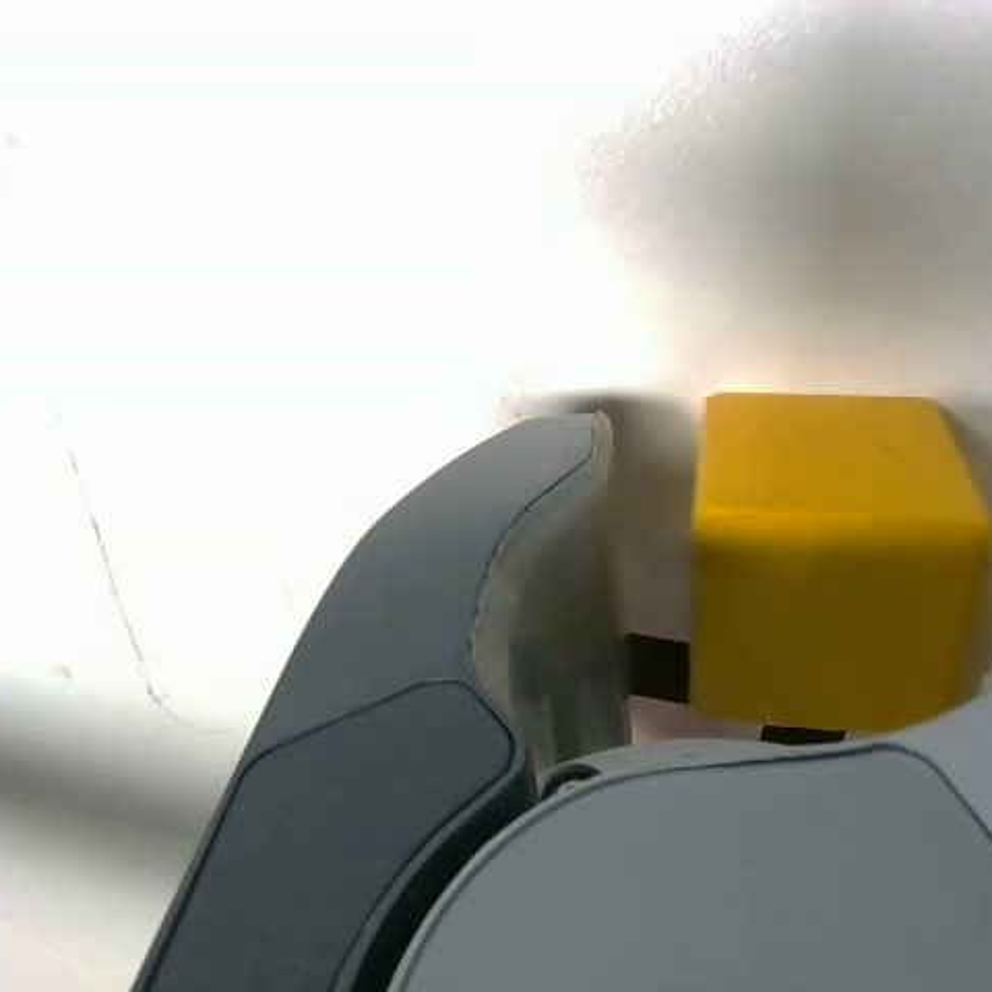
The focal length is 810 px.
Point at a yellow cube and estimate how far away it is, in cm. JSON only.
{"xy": [835, 548], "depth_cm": 10.4}
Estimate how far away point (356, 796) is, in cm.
6.6
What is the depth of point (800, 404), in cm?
13.3
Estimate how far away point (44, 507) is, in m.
0.184
